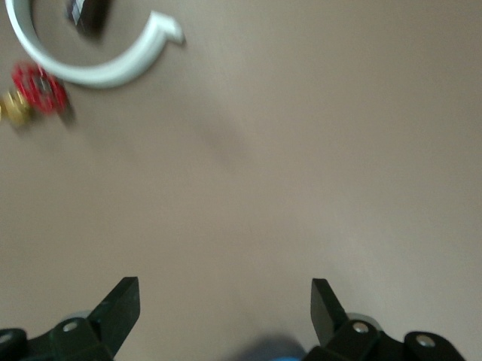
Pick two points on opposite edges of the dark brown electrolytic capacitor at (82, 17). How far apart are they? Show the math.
Actual span ≈ 3.7 cm
Edge pixels: (68, 17), (105, 17)
Span in the image = 105 - 68 = 37 px
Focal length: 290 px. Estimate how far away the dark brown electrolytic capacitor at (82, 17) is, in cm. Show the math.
Distance from the camera = focal length * actual span / span in the image = 290 * 3.7 / 37 = 29.0 cm
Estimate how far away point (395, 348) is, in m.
0.100
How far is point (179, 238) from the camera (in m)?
0.335
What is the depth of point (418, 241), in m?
0.321
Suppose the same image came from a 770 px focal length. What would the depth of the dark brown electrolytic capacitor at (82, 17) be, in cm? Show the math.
Distance from the camera = focal length * actual span / span in the image = 770 * 3.7 / 37 = 77.0 cm
